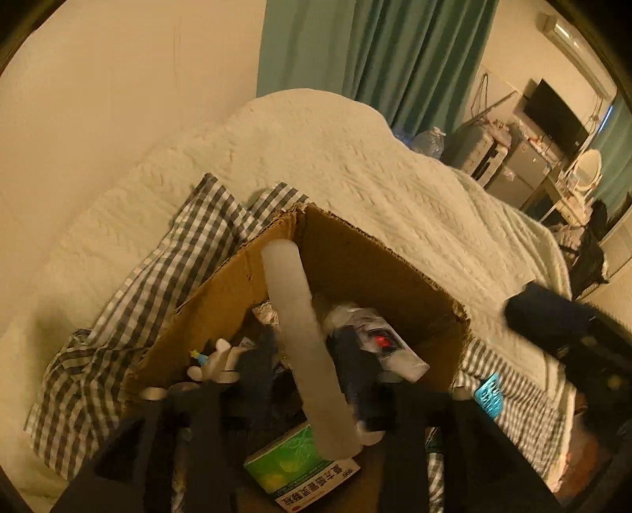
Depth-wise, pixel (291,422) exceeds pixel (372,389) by 13.6 cm.
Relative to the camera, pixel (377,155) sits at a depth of 48.6 cm.
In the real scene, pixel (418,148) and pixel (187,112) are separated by 162.6 cm, point to point.
